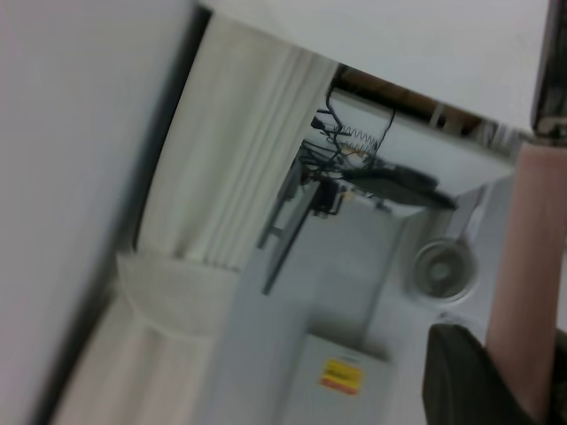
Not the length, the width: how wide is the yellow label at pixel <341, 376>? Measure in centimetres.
About 18.9 centimetres.

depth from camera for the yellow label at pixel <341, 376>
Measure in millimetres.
About 2669 millimetres.

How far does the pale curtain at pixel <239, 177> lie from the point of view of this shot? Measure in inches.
About 31.3 inches.

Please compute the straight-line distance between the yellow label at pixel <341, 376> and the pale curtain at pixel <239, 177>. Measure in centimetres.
About 209.0 centimetres.

